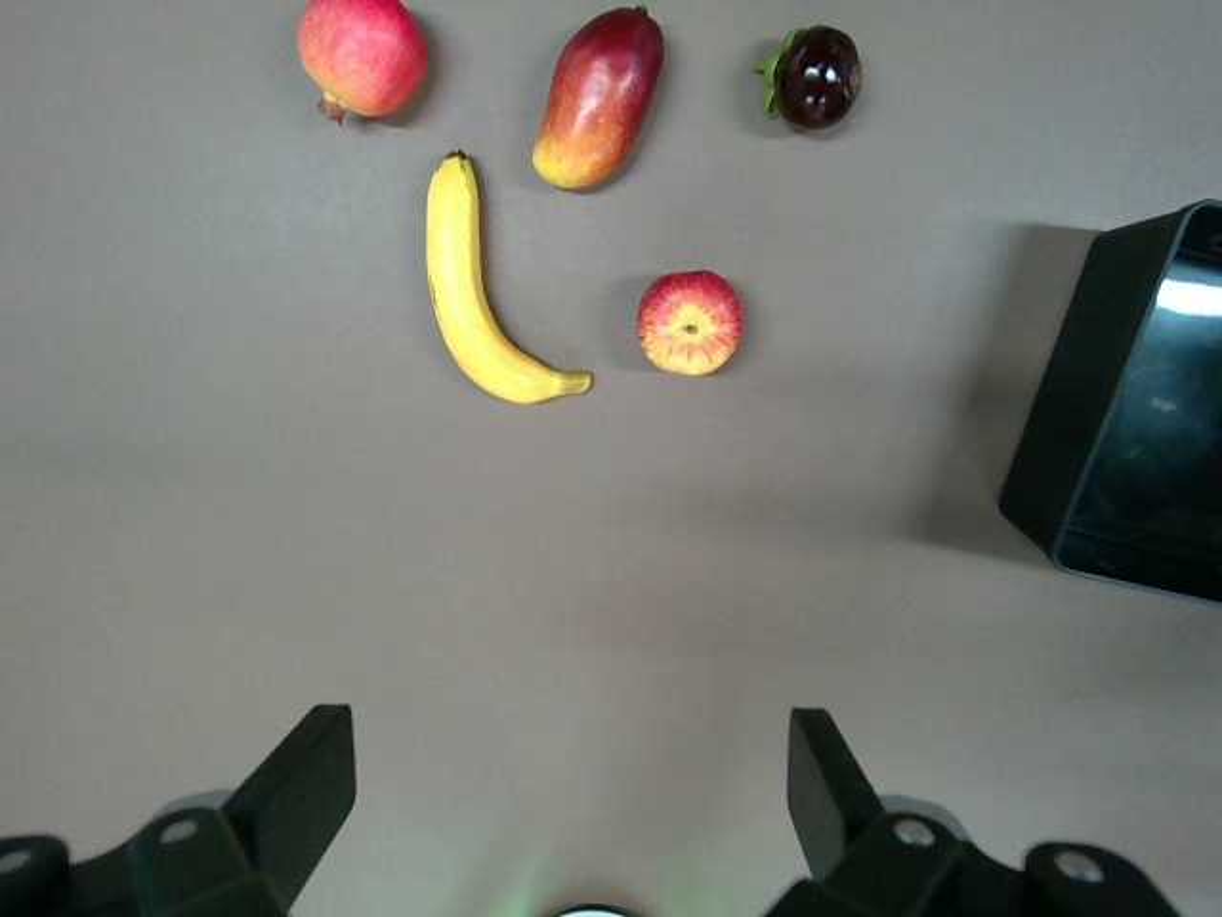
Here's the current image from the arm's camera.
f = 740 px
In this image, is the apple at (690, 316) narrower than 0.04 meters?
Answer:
No.
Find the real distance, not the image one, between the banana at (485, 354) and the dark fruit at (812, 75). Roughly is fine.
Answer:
Approx. 0.29 meters.
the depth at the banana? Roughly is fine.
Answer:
Approx. 0.54 meters.
